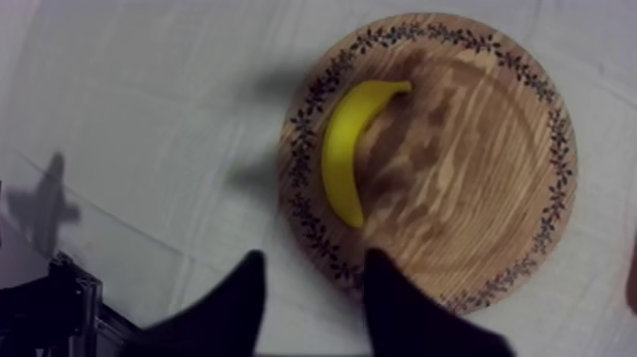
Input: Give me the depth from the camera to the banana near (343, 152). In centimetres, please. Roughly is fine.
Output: 33 centimetres.
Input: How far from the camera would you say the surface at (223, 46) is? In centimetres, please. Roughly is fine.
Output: Depth: 39 centimetres.
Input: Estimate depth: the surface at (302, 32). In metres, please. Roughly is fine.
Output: 0.37 metres or so.
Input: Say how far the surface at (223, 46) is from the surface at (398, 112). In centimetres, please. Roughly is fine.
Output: I'd say 21 centimetres.
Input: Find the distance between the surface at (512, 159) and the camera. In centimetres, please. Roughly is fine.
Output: About 34 centimetres.
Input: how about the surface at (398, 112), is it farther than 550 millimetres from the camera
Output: No
